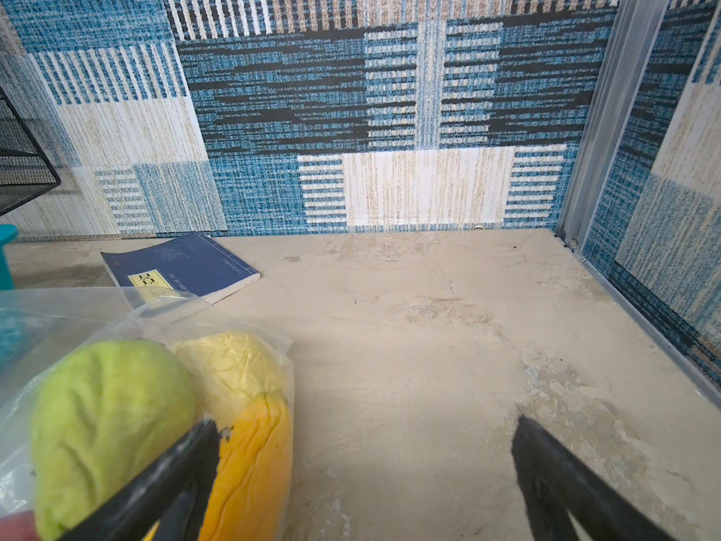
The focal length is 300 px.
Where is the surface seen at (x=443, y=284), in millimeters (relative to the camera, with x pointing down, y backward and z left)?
(16, -355, -98)

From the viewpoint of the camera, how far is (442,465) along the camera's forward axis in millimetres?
201

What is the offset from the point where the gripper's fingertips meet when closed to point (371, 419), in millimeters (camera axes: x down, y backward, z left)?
(55, -134, -7)

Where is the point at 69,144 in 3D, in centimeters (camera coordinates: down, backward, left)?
(-18.4, -48.4, 45.6)

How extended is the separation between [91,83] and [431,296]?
21.66 inches

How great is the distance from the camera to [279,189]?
0.497 m

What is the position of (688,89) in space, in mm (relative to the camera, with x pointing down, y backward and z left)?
(-168, -294, -328)

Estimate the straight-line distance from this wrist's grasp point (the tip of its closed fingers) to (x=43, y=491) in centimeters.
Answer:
12.1

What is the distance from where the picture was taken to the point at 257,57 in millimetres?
408

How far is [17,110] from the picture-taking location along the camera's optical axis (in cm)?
46.4

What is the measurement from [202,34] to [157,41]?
0.064 m

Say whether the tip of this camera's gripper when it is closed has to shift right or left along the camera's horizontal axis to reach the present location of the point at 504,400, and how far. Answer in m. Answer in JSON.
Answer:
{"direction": "right", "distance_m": 0.111}

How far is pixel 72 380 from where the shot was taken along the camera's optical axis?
0.459ft

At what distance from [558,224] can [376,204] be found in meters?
0.291

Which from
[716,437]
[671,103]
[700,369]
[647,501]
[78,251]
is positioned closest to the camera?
[647,501]

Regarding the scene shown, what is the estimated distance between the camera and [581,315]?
0.990ft

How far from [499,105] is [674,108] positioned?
7.04 inches

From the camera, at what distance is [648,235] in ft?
1.147

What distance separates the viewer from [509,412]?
226mm

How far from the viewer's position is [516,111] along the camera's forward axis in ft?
1.352

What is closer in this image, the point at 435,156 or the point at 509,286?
the point at 509,286

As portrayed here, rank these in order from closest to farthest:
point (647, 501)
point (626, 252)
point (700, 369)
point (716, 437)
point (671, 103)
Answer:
point (647, 501)
point (716, 437)
point (700, 369)
point (671, 103)
point (626, 252)

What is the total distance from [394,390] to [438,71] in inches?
14.86

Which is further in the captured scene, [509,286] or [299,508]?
[509,286]

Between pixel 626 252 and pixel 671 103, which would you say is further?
pixel 626 252

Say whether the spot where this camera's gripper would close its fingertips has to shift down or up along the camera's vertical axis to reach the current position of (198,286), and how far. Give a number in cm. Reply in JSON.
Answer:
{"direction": "up", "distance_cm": 3.2}

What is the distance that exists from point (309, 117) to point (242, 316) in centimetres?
28.1
